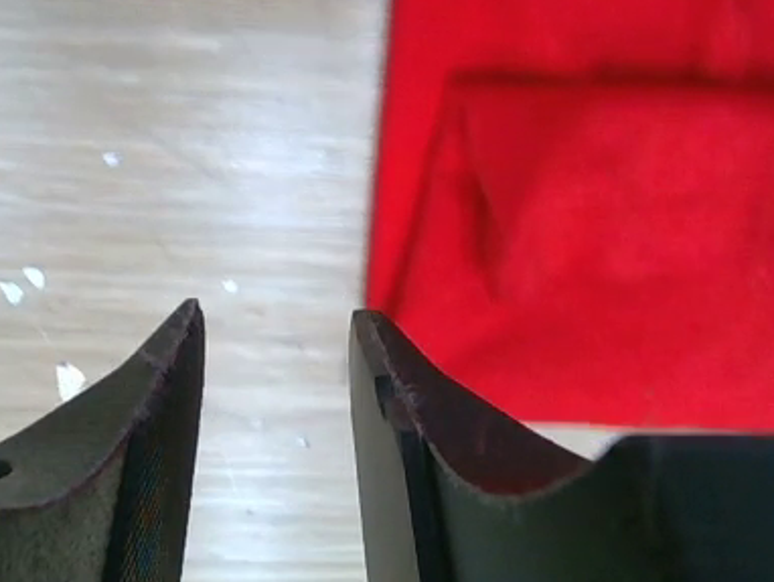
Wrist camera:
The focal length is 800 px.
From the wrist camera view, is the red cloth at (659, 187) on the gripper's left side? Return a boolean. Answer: False
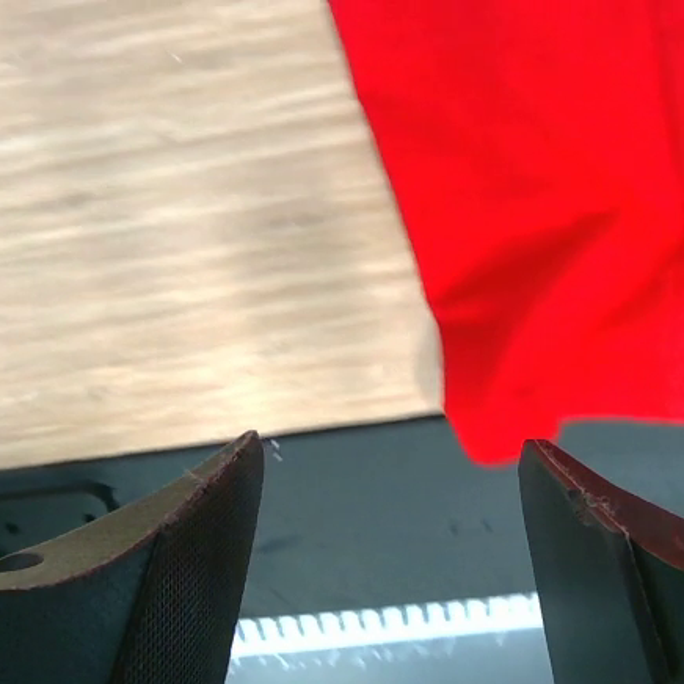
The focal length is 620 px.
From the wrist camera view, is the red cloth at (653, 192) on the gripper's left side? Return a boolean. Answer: False
